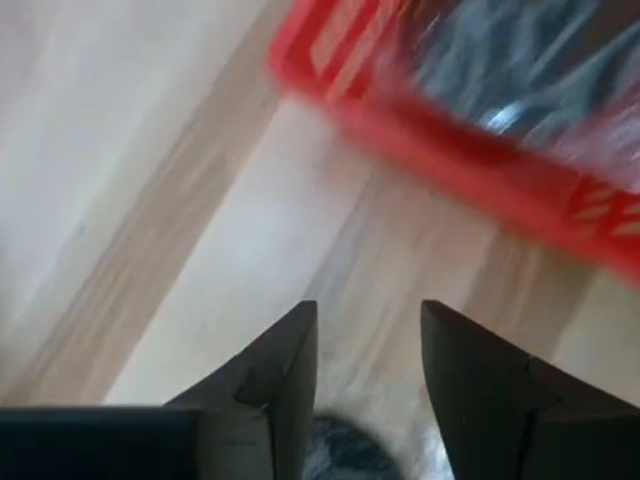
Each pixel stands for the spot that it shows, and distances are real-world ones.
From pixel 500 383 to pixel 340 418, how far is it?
98 millimetres

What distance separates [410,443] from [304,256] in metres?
0.076

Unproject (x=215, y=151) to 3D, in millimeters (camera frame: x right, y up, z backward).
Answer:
(-40, 34, -168)

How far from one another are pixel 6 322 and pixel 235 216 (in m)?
0.095

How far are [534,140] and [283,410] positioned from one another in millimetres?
109

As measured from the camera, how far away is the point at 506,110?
12.7 cm

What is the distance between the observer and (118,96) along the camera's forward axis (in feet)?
0.568

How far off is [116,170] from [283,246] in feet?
0.236

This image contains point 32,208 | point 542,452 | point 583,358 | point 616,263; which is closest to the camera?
point 542,452

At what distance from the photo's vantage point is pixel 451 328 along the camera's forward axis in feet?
0.284

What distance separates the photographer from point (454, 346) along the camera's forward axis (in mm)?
81

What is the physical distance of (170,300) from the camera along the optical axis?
0.162 m

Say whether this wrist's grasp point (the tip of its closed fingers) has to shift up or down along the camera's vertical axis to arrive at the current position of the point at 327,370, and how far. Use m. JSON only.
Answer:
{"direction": "down", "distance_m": 0.027}

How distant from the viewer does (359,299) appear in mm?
157

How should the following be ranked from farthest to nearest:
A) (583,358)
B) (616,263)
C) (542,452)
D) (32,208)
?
(32,208)
(583,358)
(616,263)
(542,452)

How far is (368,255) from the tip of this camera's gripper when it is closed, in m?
0.052

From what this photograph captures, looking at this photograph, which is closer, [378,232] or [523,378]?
[523,378]

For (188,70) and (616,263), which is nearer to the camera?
(616,263)

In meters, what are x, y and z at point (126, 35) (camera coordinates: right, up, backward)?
(-0.078, 0.082, -0.176)

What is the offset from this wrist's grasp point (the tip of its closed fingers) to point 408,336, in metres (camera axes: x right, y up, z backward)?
(0.018, -0.015, -0.046)

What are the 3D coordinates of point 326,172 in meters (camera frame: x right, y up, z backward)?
(0.002, 0.025, -0.164)

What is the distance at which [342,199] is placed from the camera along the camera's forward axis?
0.162 metres

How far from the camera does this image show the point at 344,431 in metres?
0.151

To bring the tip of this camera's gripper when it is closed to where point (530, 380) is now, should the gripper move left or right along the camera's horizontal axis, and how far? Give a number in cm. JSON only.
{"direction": "right", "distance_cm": 1.8}

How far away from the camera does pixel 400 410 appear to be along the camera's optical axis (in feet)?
0.498

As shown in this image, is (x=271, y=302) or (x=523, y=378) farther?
(x=271, y=302)
